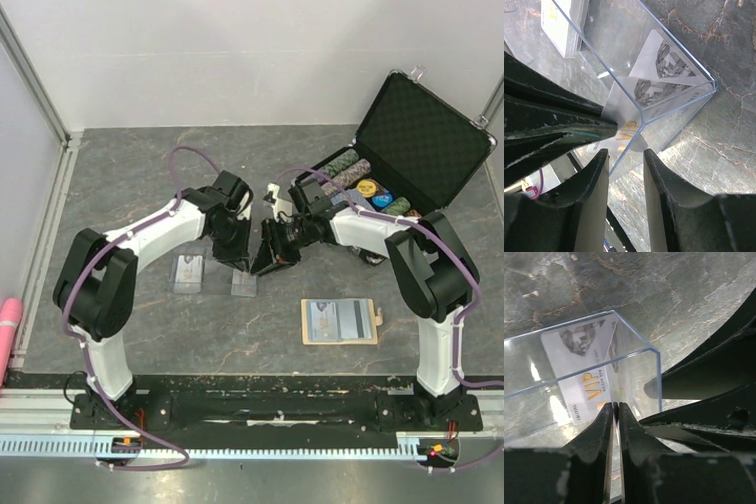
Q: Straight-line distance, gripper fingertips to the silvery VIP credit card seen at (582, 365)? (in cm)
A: about 4.1cm
